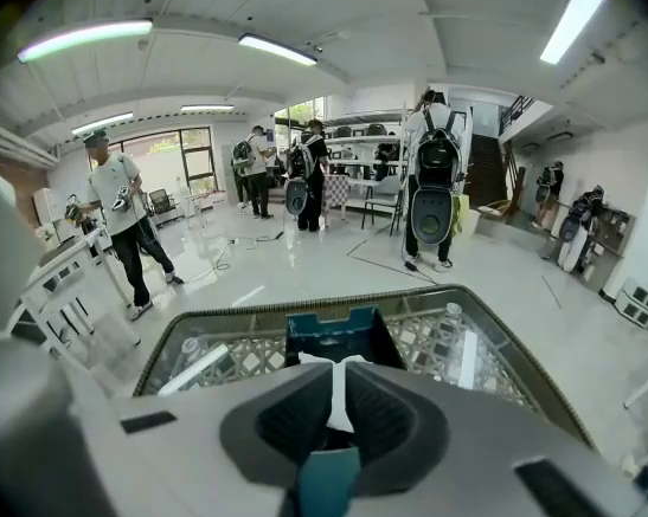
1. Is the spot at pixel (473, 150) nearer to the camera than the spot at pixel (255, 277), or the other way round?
spot at pixel (255, 277)
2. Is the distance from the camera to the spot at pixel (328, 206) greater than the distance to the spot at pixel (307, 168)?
yes
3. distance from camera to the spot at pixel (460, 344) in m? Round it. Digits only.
0.2
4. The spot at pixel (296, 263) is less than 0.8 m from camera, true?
no
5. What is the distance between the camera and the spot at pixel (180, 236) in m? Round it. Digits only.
3.0
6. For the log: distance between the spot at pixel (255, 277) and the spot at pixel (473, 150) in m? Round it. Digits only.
7.8
